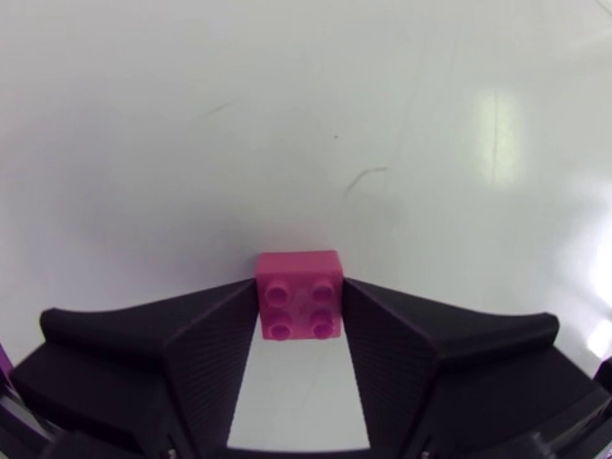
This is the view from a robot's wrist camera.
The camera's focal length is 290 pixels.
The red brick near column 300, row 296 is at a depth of 4.0 inches.
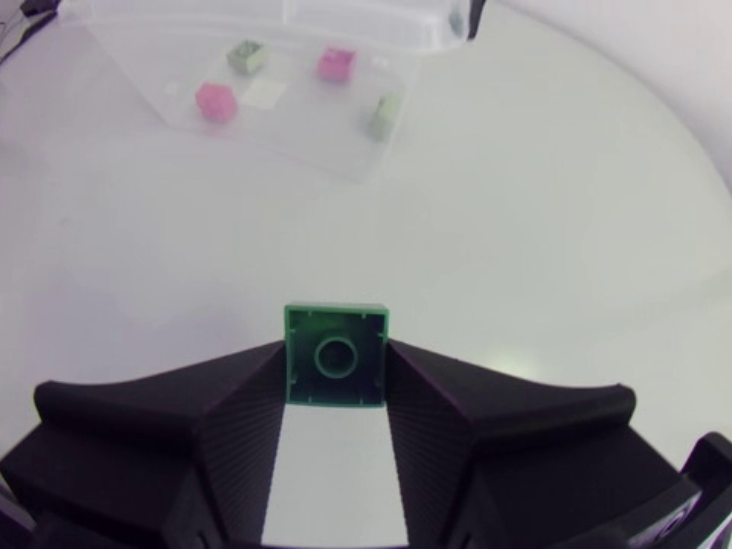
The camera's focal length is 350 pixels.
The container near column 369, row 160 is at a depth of 11.3 inches.
